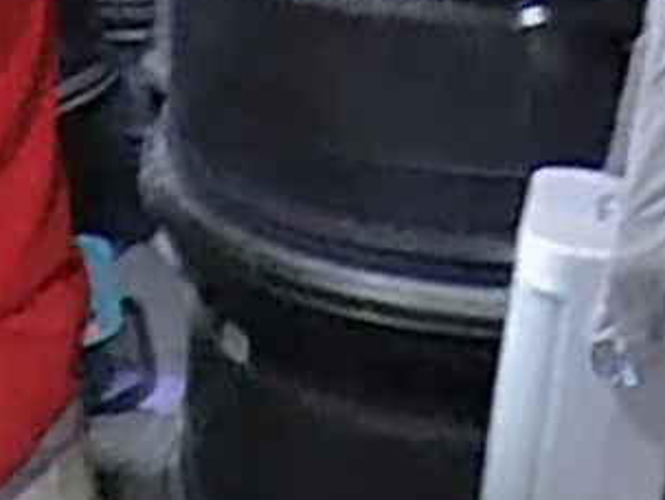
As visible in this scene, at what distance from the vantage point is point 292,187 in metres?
0.982

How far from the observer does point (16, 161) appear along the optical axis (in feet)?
2.901

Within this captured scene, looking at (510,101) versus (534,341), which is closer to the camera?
(534,341)

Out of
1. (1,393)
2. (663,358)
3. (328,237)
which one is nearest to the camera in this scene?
(663,358)

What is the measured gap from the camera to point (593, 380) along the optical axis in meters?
0.668

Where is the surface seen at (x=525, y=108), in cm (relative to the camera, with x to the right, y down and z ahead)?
(12.5, -9.2, 101.8)

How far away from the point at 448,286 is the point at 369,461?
0.155 m

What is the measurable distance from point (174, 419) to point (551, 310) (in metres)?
0.809

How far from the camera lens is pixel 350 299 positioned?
0.950m

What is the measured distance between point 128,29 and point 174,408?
1.787 ft

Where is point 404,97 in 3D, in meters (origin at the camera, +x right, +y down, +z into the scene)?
(0.045, -0.094, 0.968)

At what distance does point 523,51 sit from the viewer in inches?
38.39

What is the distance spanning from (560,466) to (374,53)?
0.332 metres

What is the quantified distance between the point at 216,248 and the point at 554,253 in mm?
451

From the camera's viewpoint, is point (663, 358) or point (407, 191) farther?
point (407, 191)

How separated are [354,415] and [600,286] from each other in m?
0.374

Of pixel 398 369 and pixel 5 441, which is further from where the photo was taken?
pixel 398 369

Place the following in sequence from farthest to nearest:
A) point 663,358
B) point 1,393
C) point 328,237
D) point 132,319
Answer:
point 132,319
point 328,237
point 1,393
point 663,358

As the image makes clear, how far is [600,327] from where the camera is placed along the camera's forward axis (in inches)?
25.93

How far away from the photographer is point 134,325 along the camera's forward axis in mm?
1442

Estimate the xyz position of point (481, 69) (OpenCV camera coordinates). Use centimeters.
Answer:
(9.3, -11.3, 97.9)

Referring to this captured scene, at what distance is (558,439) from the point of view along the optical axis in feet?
2.254

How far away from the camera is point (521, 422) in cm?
70.1
